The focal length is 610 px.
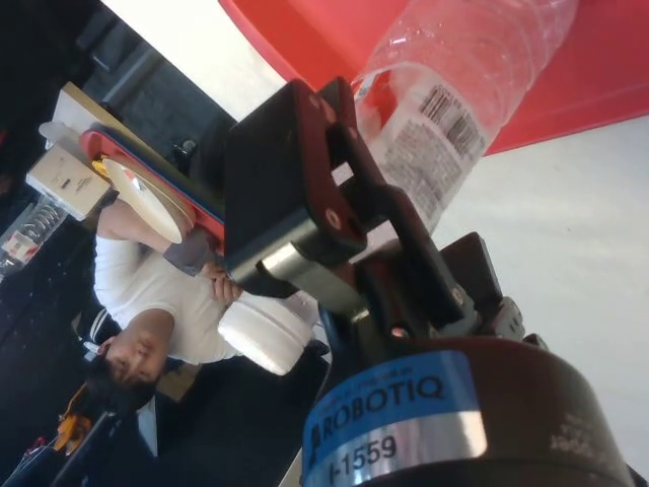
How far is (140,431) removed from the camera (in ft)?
11.408

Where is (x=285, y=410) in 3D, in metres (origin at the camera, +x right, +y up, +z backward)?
(-0.197, -0.749, -2.968)

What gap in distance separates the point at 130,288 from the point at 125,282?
2.5 centimetres

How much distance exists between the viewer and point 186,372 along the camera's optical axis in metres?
3.346

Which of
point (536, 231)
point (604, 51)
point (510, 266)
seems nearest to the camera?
point (604, 51)

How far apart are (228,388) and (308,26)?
2962 mm

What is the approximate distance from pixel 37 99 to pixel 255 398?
2.183m

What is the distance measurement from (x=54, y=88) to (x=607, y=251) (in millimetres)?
1042

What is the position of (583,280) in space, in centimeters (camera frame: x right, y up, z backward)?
(21.6, -2.2, -52.2)

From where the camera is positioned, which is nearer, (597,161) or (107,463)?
(597,161)

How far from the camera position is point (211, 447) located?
310.5 centimetres

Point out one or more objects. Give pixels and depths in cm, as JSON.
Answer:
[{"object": "white shirt", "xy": [141, 304], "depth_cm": 184.1}, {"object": "bottle", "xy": [457, 91], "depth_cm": 23.2}]

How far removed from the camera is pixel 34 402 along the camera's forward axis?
3.917 metres

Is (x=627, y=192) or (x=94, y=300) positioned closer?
(x=627, y=192)

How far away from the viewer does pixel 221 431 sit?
3118mm

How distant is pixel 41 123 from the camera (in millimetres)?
1345

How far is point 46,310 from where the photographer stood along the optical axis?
13.531ft

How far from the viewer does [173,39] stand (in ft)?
1.906
